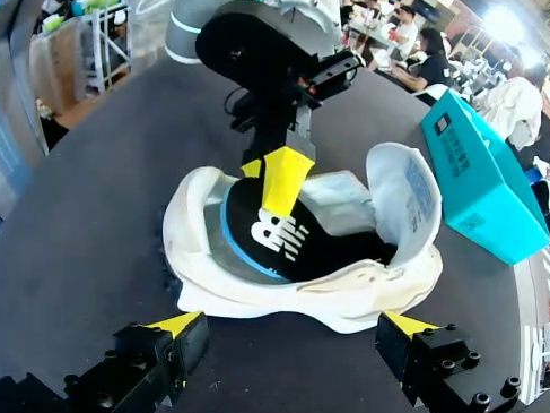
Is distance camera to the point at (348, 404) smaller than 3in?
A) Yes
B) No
B

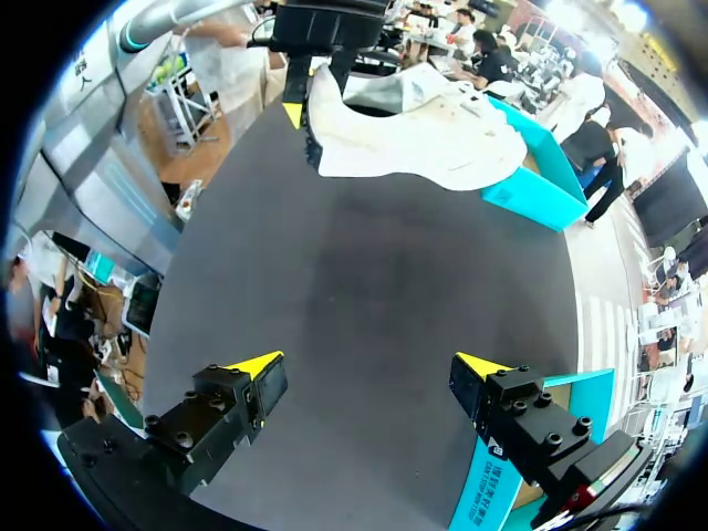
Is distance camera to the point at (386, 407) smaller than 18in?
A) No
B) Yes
B

